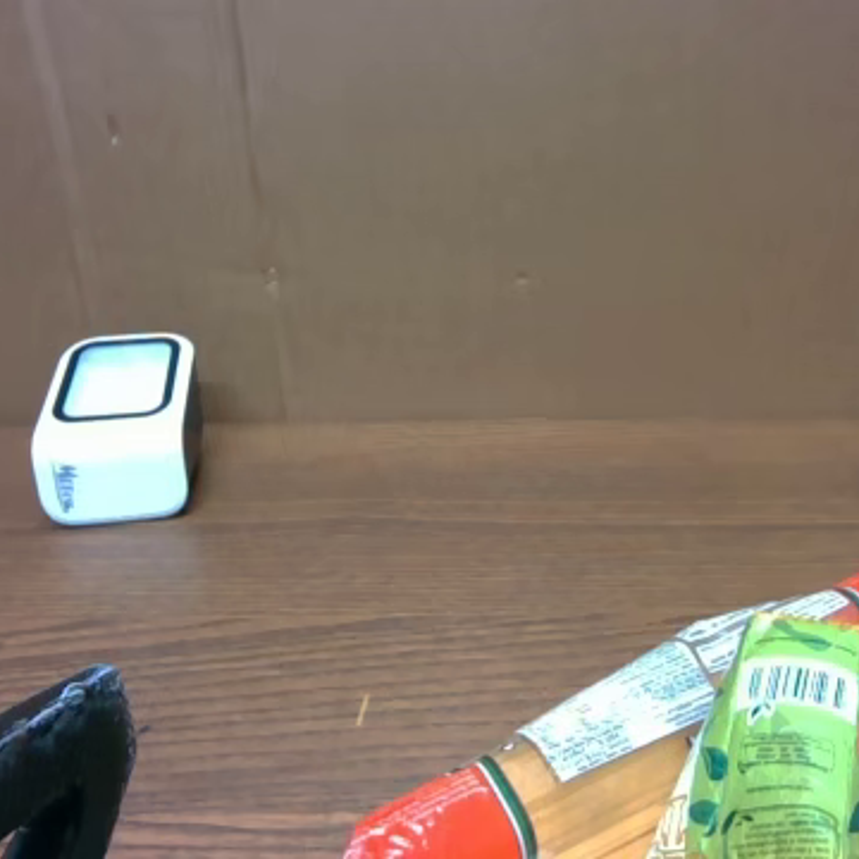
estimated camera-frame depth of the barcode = 23.4 centimetres
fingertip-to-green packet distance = 15.9 centimetres
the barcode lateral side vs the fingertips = Right
